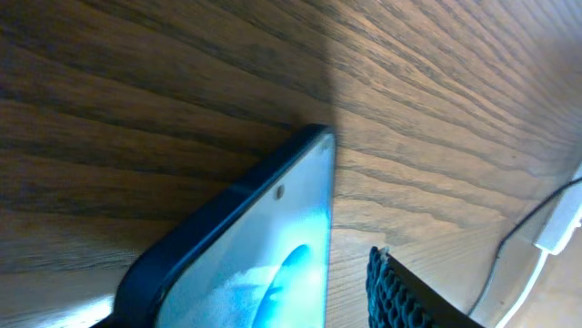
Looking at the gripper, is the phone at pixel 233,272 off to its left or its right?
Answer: left
